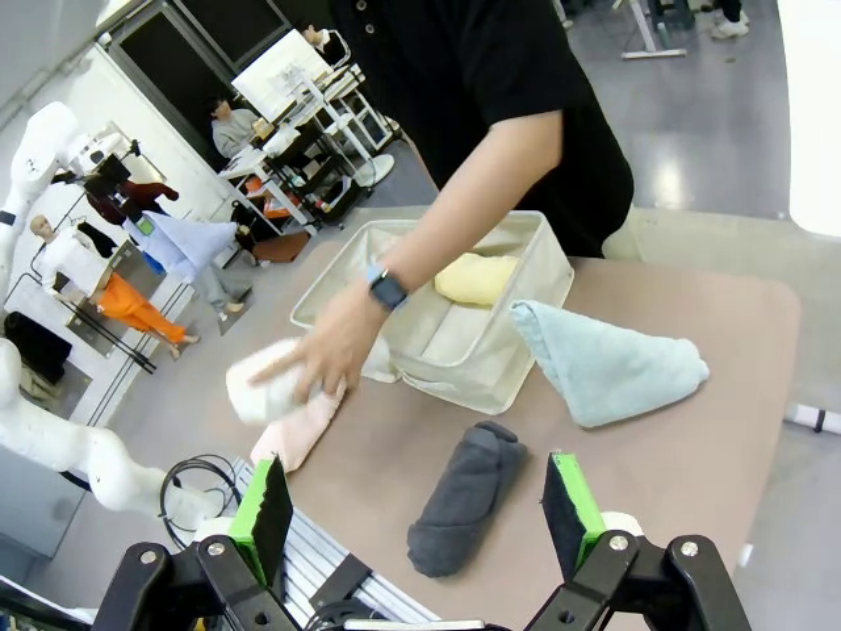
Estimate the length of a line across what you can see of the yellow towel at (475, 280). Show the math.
Actual size ≈ 8.1 cm
Edge pixels: (473, 304), (478, 255)
Apparent size = sqrt((478 - 473)^2 + (304 - 255)^2) = 49 px
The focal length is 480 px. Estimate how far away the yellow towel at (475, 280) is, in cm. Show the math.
Distance from the camera = focal length * actual size / apparent size = 480 * 8.1 / 49 = 79.3 cm
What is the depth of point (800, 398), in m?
1.14
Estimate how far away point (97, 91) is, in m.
3.11
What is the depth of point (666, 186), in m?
1.95
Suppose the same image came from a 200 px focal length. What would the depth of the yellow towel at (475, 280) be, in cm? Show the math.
Distance from the camera = focal length * actual size / apparent size = 200 * 8.1 / 49 = 33.1 cm
